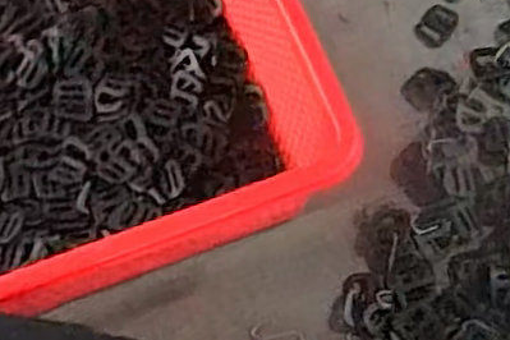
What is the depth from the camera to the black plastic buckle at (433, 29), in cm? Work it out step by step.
Edge pixels: (449, 8), (423, 44)
True span parallel to the image plane ≈ 3.5 cm
Span in pixels = √((449 - 423)² + (44 - 8)²) = 44 px
Focal length ≈ 810 px
Depth = focal length · true span / span in pixels = 810 · 3.5 / 44 = 64.4 cm
